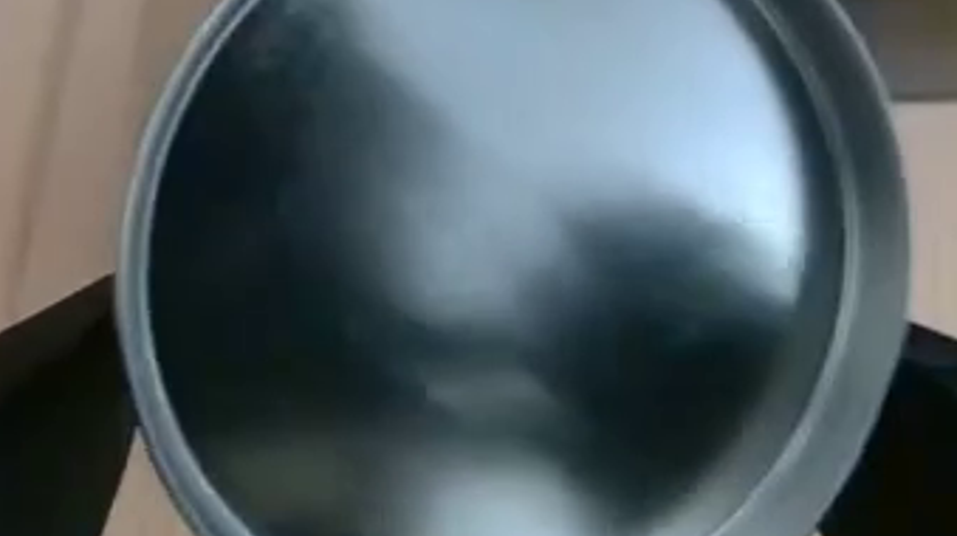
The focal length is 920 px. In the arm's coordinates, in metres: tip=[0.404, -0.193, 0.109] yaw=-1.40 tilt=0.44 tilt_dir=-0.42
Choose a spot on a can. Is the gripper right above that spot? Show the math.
Can: at (515, 252)
Going straight down, the gripper lands at: (464, 305)
Error right in the image ~ -0.006 m, ignoring height (the point only appears right of the landing spot because of the viewpoint)
Error up in the image ~ 0.009 m
Image right, in the arm's axes = (cos(yaw), sin(yaw)) = (cos(-1.40), sin(-1.40)) = (0.170, -0.985)
Image up, in the arm's axes = (-sin(yaw), cos(yaw)) = (0.985, 0.170)
Move = error right * image right + error up * image up = -0.006 * (0.170, -0.985) + 0.009 * (0.985, 0.170) = (0.008, 0.007) m
Goal = tip + move = (0.404, -0.193) + (0.008, 0.007) = (0.412, -0.186) m
Length of the move = sqrt(0.008**2 + 0.007**2) = 0.011 m
Lined up (within 0.02 m)? 0.011 < 0.02, so yes
